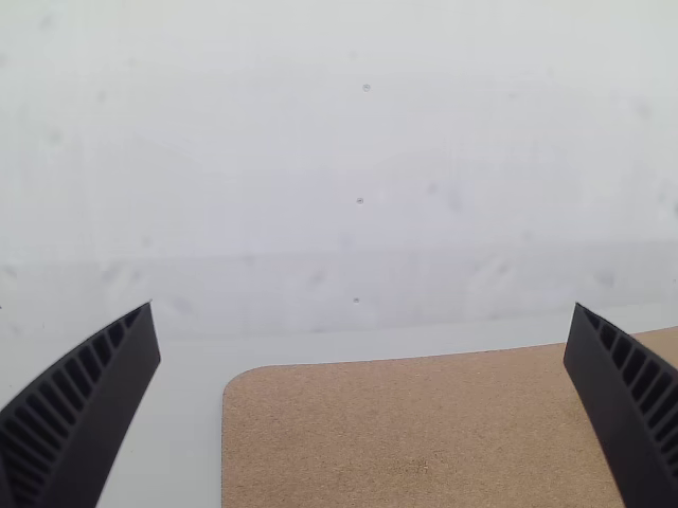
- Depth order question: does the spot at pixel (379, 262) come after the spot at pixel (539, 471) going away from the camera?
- yes
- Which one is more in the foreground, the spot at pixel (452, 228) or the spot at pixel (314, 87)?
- the spot at pixel (314, 87)
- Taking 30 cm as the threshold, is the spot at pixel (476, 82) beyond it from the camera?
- yes
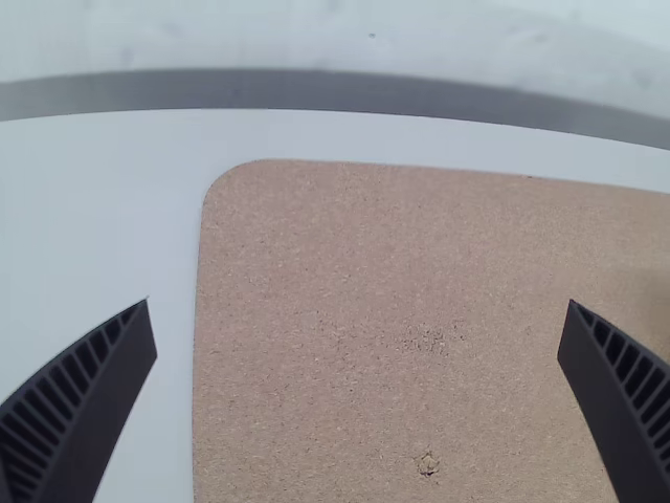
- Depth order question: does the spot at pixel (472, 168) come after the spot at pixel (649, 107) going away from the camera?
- no
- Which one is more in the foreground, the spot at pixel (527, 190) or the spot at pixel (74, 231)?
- the spot at pixel (74, 231)
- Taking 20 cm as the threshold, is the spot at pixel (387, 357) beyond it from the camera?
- yes
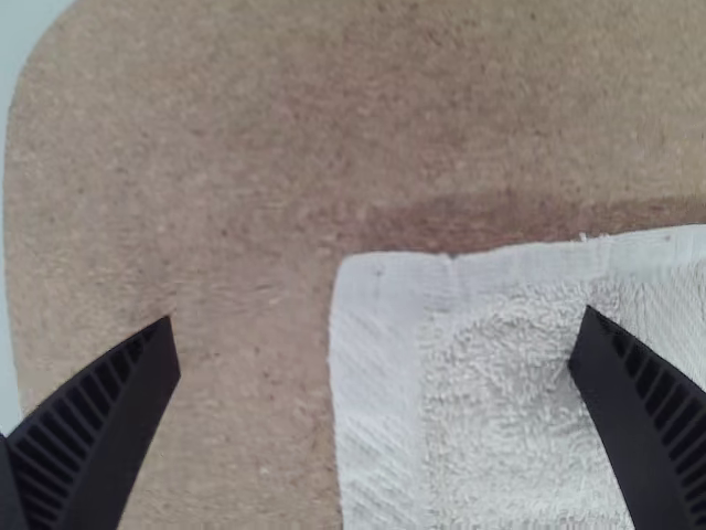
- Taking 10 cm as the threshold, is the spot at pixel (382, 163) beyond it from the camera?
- yes
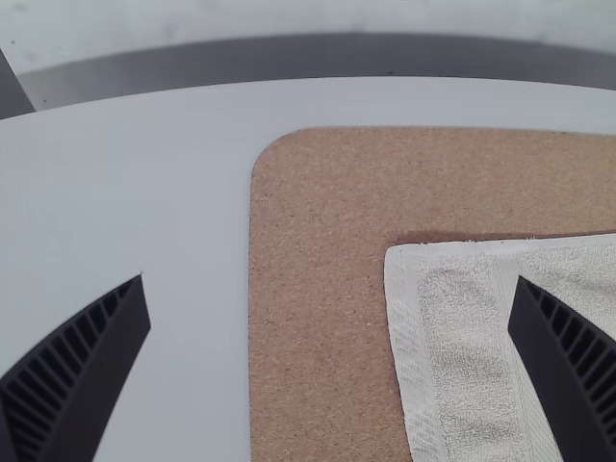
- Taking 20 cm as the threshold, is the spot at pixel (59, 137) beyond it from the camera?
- yes
